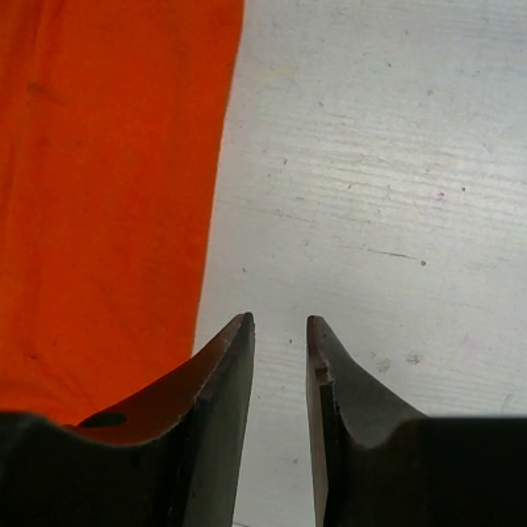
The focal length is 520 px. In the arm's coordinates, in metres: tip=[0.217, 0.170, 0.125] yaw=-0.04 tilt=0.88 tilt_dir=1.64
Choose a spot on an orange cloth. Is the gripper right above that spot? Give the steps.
Orange cloth: at (55, 80)
Spot straight below the gripper: (316, 301)
Gap right in the picture ≈ -0.137 m
Gap up in the picture ≈ 0.113 m
Picture right, in the arm's axes = (cos(yaw), sin(yaw)) = (cos(-0.04), sin(-0.04)) = (0.999, -0.040)
Picture up, in the arm's axes = (-sin(yaw), cos(yaw)) = (0.040, 0.999)
Move = gap right × picture right + gap up × picture up = -0.137 × (0.999, -0.040) + 0.113 × (0.040, 0.999) = (-0.132, 0.118) m
Target = tip + move = (0.217, 0.170) + (-0.132, 0.118) = (0.085, 0.288) m
Distance to move = √((-0.132)² + 0.118²) = 0.177 m
Lined up (within 0.02 m)? 0.177 ≥ 0.02, so no
